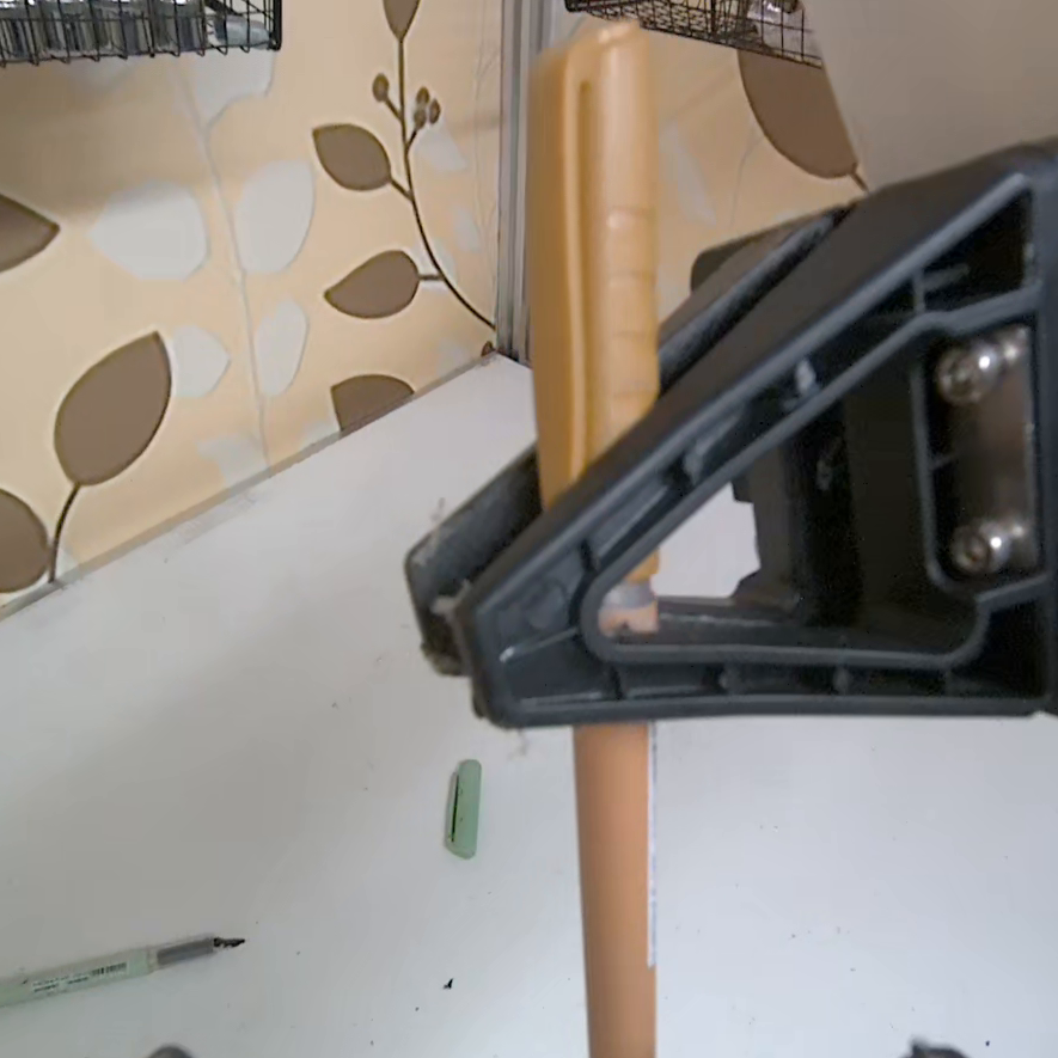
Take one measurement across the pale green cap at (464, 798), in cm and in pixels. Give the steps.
True size ~ 5.5 cm
Opposite edges: (460, 857), (467, 759)
Size in the image = sqrt((467 - 460)**2 + (857 - 759)**2) = 98 px
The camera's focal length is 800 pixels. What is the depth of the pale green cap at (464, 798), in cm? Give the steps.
Distance = focal length * true size / size in the image = 800 * 5.5 / 98 = 44.9 cm
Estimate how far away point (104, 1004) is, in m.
0.381
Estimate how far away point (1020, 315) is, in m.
0.096
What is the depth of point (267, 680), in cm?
52.3
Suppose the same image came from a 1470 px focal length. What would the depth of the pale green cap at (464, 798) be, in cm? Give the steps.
Distance = focal length * true size / size in the image = 1470 * 5.5 / 98 = 82.5 cm
